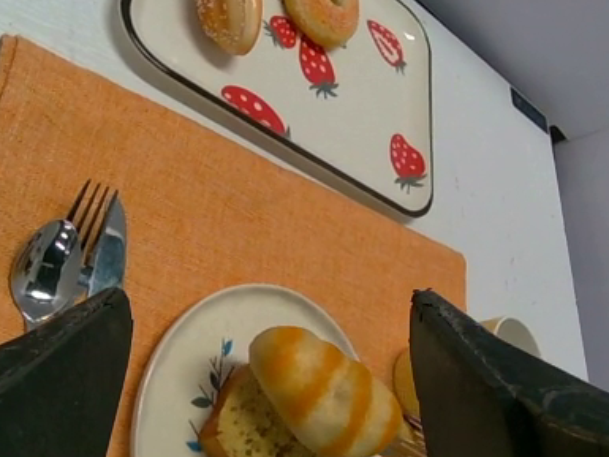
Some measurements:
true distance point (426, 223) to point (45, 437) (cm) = 56.6
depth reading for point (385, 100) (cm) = 64.2
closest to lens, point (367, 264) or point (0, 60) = point (0, 60)
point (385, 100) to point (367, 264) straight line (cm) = 19.8
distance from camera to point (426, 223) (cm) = 63.7
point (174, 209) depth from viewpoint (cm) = 40.9
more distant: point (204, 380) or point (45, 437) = point (204, 380)
